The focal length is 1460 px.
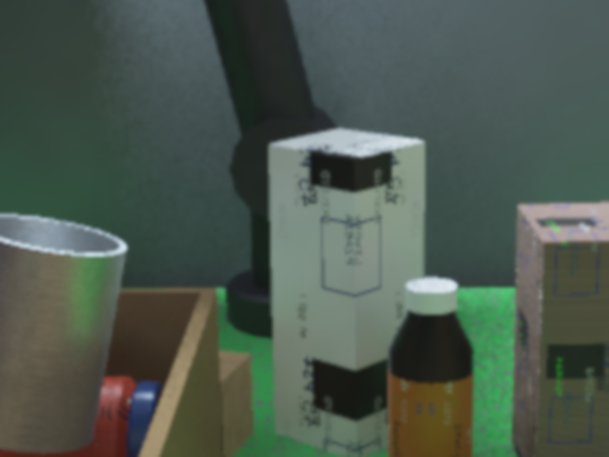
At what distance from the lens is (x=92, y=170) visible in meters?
1.33

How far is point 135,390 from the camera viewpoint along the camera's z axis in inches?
32.60

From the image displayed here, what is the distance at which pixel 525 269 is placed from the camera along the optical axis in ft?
2.93

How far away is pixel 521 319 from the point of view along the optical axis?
912mm
